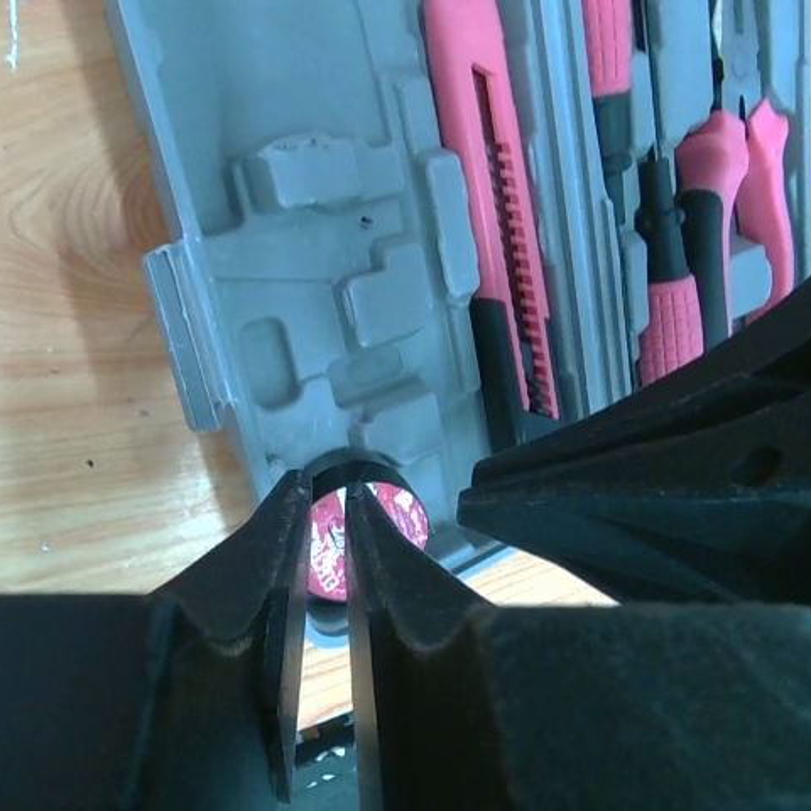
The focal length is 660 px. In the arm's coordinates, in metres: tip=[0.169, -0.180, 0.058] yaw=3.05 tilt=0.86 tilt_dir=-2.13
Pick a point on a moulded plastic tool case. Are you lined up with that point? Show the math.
Moulded plastic tool case: at (315, 277)
Going straight down, the gripper lands at: (267, 463)
Error right in the picture ≈ 0.015 m
Error up in the picture ≈ 0.051 m
Picture right, in the arm's axes = (cos(yaw), sin(yaw)) = (cos(3.05), sin(3.05)) = (-0.996, 0.091)
Picture up, in the arm's axes = (-sin(yaw), cos(yaw)) = (-0.091, -0.996)
Move = error right * picture right + error up * picture up = 0.015 * (-0.996, 0.091) + 0.051 * (-0.091, -0.996) = (-0.020, -0.049) m
Target = tip + move = (0.169, -0.180) + (-0.020, -0.049) = (0.149, -0.229) m
Length of the move = sqrt((-0.020)^2 + (-0.049)^2) = 0.053 m
Lined up (within 0.02 m)? 0.053 >= 0.02, so no
